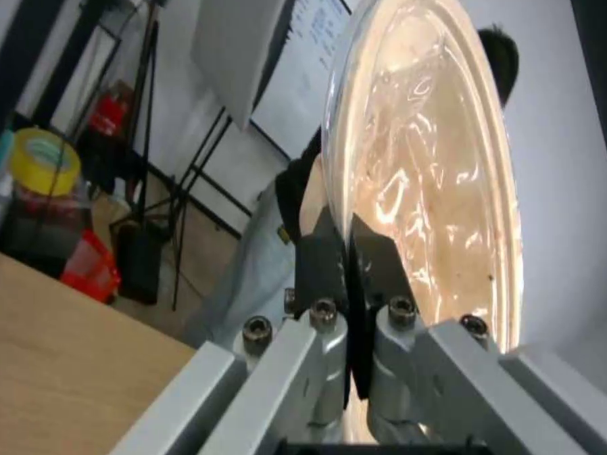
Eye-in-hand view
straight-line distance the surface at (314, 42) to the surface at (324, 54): 0.10 m
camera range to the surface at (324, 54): 2.45 m
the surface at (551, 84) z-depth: 2.53 m
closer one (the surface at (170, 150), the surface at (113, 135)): The surface at (113, 135)
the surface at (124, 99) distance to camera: 2.19 m
